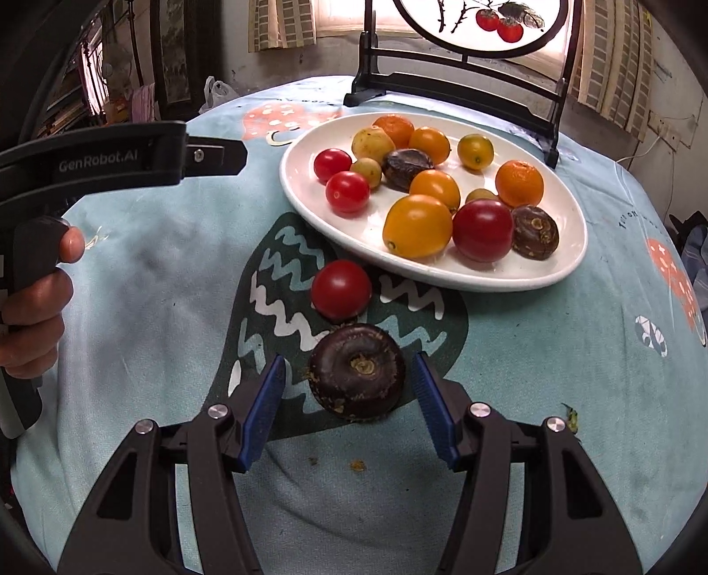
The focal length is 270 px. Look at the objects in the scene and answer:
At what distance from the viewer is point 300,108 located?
35.0 centimetres

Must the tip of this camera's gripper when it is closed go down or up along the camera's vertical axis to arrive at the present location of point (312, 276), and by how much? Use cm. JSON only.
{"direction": "up", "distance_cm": 4.4}

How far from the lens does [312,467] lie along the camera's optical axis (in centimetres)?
10.0

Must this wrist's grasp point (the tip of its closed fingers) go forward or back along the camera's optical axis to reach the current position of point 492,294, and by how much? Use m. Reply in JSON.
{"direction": "forward", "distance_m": 0.025}

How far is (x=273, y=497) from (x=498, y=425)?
0.095 m

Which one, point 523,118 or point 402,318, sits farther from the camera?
point 523,118

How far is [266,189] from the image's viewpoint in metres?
0.216

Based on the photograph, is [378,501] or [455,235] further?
[455,235]

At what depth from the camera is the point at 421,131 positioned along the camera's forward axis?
215mm

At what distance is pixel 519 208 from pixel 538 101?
3.127ft

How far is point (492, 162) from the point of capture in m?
0.241

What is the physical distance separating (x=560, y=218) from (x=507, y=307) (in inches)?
4.54

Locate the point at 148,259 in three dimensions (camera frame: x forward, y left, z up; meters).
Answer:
(0.174, 0.162, 0.024)

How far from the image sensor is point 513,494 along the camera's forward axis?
81 millimetres

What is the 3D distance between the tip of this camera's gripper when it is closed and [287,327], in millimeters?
39

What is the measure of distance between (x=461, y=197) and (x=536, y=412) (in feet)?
0.565

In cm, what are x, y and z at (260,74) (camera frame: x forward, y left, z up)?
(103.4, 47.2, 112.4)

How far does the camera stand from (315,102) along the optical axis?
15.00 inches

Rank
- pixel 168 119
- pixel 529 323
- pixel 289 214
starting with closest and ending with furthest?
pixel 529 323
pixel 289 214
pixel 168 119

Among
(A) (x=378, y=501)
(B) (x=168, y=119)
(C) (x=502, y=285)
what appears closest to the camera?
(A) (x=378, y=501)

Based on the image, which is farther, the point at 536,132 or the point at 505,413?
the point at 536,132

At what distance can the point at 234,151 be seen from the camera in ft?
0.373

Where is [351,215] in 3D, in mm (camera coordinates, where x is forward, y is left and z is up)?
(184, 0, 51)

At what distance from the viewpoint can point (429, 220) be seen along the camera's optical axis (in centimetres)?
13.6

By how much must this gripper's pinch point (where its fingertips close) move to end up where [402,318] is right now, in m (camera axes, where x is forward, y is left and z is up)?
(0.016, -0.027, 0.021)

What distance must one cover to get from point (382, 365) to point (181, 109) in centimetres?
182.3
